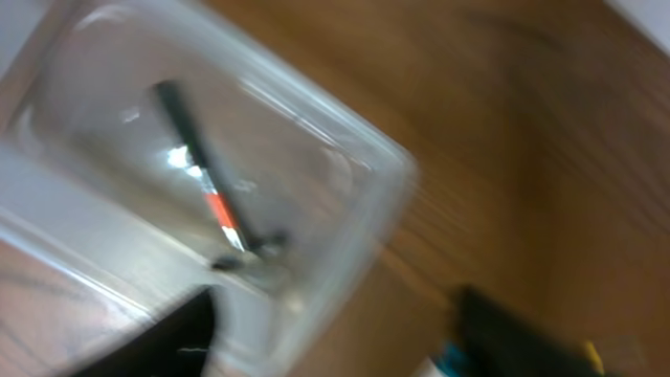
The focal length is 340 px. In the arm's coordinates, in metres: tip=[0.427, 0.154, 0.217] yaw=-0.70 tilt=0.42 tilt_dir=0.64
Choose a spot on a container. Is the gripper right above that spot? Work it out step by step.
Container: pixel (106, 213)
Spot straight below the gripper: (308, 218)
Offset right in the picture ≈ -0.183 m
Offset up in the picture ≈ 0.005 m
Picture right, in the arm's axes = (cos(yaw), sin(yaw)) = (cos(-0.70), sin(-0.70)) = (0.765, -0.644)
Picture up, in the arm's axes = (-sin(yaw), cos(yaw)) = (0.644, 0.765)
Move = offset right × picture right + offset up × picture up = -0.183 × (0.765, -0.644) + 0.005 × (0.644, 0.765) = (-0.137, 0.122) m
New position = tip + move = (0.427, 0.154) + (-0.137, 0.122) = (0.290, 0.276) m
Length of the move = √((-0.137)² + 0.122²) = 0.183 m
Lined up (within 0.02 m)? 0.183 ≥ 0.02, so no
